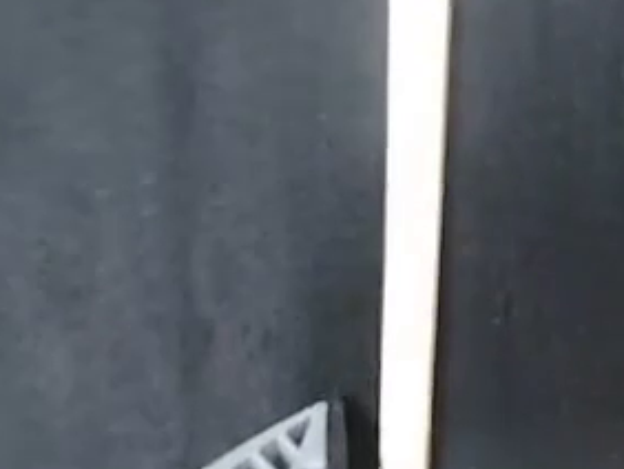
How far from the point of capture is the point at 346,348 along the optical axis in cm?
12.0

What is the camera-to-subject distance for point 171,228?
118 mm

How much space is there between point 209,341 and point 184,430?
0.040ft

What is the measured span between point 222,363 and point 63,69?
0.126 ft

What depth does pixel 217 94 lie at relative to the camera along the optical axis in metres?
0.11

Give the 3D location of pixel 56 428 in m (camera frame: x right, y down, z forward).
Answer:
(-0.032, 0.024, 0.127)

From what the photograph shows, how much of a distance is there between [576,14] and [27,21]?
60mm

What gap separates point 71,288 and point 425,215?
0.141 ft

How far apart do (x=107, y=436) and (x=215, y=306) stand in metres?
0.02

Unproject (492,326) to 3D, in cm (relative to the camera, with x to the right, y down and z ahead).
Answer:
(2.1, 1.1, 11.7)

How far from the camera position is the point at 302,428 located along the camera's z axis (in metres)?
0.12

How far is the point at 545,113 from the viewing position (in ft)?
0.36

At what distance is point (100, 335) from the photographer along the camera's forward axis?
12.3 cm

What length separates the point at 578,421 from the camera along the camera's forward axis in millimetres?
118

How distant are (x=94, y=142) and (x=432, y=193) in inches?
1.53

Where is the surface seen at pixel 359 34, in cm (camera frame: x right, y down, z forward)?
(0.5, -2.2, 11.0)

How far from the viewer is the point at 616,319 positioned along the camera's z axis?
11.4cm

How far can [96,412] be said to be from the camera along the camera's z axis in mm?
126
